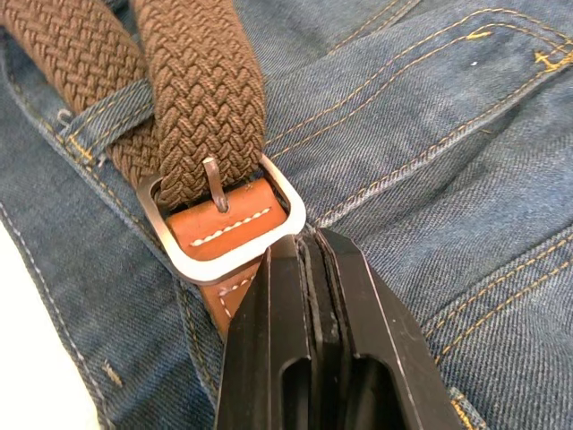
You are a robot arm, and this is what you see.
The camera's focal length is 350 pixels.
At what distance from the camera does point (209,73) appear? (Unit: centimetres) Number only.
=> 9.3
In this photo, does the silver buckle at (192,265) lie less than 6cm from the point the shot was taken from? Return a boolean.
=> false
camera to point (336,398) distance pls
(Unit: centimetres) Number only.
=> 6.4
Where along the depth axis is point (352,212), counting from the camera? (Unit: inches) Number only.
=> 4.4
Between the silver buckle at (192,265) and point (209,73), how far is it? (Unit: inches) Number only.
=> 2.0
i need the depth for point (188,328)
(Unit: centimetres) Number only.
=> 9.6
